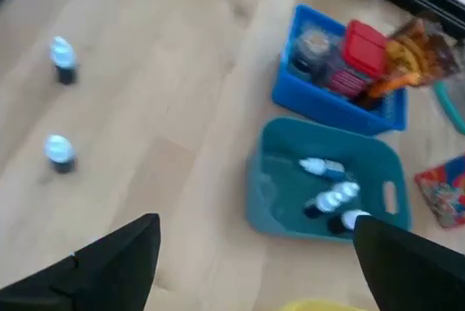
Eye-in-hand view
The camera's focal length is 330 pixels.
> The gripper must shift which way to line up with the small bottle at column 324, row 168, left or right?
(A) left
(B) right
B
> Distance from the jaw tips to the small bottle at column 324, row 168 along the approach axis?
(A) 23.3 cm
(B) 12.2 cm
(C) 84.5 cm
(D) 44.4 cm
A
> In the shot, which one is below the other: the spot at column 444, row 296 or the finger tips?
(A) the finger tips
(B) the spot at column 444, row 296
B
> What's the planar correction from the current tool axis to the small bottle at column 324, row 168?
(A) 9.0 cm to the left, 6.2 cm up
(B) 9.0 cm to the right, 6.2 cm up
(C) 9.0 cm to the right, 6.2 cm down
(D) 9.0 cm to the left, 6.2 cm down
C
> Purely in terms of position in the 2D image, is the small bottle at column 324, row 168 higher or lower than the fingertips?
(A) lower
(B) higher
B
